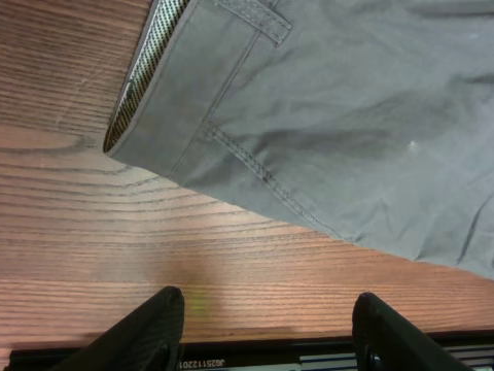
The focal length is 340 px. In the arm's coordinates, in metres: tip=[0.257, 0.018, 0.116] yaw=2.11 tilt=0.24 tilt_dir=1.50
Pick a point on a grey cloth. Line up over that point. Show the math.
Grey cloth: pixel (385, 120)
Where the gripper would land: (227, 124)
Error right in the picture: about 0.104 m
Error up in the picture: about -0.005 m
Picture right, in the arm's axes = (cos(yaw), sin(yaw)) = (cos(2.11), sin(2.11)) = (-0.513, 0.858)
Picture up, in the arm's axes = (-sin(yaw), cos(yaw)) = (-0.858, -0.513)
Move = error right * picture right + error up * picture up = 0.104 * (-0.513, 0.858) + (-0.005) * (-0.858, -0.513) = (-0.049, 0.092) m
Goal = tip + move = (0.257, 0.018) + (-0.049, 0.092) = (0.208, 0.110) m
Distance to move = sqrt((-0.049)^2 + 0.092^2) = 0.104 m
Lined up to begin with (within 0.02 m)? 0.104 >= 0.02, so no
